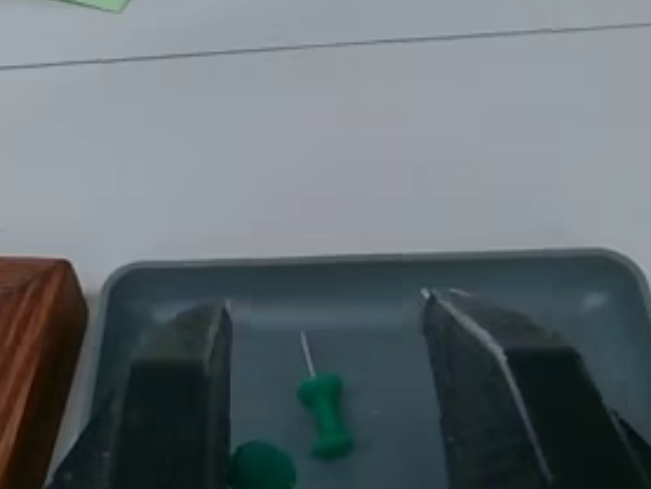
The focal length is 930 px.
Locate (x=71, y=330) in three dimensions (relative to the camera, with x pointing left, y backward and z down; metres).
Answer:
(0.046, -0.164, 0.016)

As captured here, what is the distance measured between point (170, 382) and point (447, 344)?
0.097ft

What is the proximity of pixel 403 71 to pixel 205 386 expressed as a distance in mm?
167

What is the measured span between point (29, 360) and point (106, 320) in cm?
1.8

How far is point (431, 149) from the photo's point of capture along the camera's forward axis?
210 mm

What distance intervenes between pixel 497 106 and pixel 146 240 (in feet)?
0.29

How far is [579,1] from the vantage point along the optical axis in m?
0.25

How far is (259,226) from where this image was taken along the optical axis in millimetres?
193

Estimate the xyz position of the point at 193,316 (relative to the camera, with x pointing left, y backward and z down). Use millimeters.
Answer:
(13, -88, 7)

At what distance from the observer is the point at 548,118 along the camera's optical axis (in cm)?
21.7

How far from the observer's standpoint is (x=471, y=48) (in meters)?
0.23

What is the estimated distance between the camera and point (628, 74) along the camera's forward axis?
8.97 inches

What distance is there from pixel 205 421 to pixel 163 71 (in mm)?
173

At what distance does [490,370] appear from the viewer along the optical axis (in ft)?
0.26

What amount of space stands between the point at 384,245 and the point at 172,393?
121mm

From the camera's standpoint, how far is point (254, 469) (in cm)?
10.1

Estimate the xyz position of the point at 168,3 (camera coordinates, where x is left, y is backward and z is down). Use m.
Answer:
(0.043, -0.249, -0.065)

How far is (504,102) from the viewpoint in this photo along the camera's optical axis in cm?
22.1
